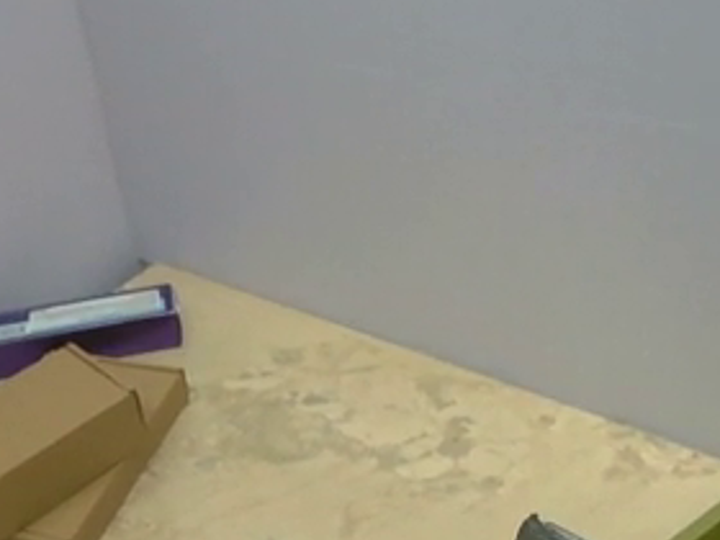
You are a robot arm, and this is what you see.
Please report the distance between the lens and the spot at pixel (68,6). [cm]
91.4 centimeters

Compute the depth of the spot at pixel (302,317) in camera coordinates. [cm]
93.3 centimeters

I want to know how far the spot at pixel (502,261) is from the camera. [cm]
78.1 centimeters

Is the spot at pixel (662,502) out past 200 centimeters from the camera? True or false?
false

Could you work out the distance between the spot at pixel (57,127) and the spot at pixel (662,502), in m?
0.611 meters

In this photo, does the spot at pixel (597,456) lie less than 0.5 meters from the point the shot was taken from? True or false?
false

